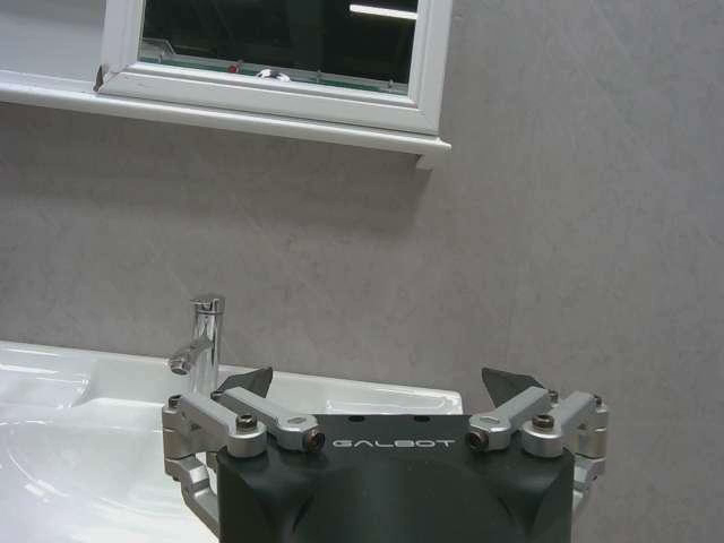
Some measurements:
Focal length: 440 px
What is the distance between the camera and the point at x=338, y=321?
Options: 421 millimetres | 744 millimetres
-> 744 millimetres
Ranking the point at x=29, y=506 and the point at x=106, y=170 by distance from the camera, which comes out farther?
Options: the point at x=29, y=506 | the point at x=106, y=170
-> the point at x=106, y=170
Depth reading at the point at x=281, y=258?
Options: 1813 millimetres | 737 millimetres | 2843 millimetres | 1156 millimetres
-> 737 millimetres
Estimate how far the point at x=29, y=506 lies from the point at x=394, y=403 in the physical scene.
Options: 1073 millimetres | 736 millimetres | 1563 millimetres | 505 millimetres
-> 505 millimetres
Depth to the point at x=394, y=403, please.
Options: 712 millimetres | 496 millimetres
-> 712 millimetres
